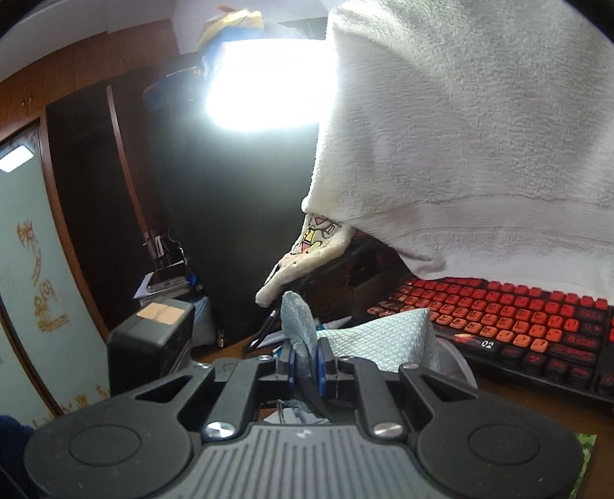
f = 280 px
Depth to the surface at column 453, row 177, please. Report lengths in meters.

0.252

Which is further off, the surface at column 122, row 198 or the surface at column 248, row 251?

surface at column 122, row 198

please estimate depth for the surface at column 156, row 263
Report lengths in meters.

1.273

